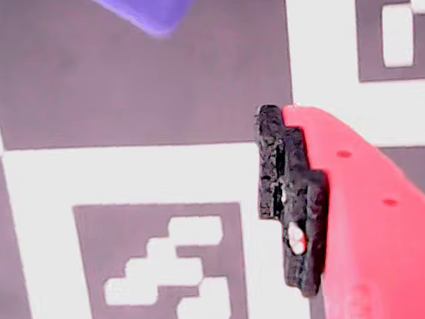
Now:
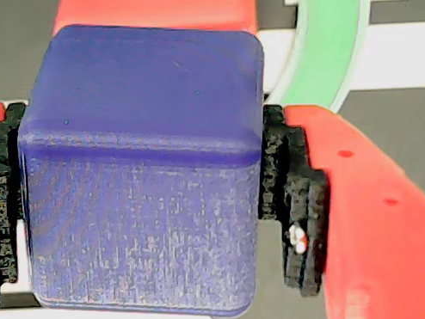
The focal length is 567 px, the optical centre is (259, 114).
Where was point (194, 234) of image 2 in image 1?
out of view
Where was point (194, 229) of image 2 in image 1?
out of view
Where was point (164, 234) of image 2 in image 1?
out of view
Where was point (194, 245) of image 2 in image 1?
out of view
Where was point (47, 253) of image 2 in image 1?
out of view
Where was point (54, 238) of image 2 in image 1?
out of view
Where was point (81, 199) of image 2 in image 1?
out of view
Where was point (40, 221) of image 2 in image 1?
out of view
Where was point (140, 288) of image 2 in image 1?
out of view
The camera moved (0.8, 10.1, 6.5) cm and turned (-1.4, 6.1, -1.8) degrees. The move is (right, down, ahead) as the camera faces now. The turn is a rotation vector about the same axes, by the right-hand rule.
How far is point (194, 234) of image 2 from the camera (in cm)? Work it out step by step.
Same point in image 1: out of view, so can't triangulate
Depth by eye ≈ 10.0 cm
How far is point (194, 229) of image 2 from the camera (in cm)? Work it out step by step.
Same point in image 1: out of view, so can't triangulate
Depth by eye ≈ 10.0 cm
